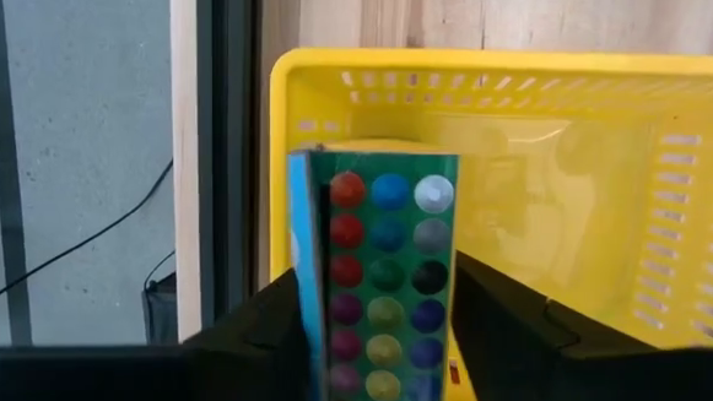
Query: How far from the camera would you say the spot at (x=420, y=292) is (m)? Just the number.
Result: 0.078
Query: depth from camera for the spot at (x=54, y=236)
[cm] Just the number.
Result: 113.0
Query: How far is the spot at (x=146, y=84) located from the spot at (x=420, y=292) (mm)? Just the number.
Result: 1150
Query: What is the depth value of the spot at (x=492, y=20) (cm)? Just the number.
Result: 16.1
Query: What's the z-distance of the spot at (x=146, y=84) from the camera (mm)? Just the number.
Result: 1029
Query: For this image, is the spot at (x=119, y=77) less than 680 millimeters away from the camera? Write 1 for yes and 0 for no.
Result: 0
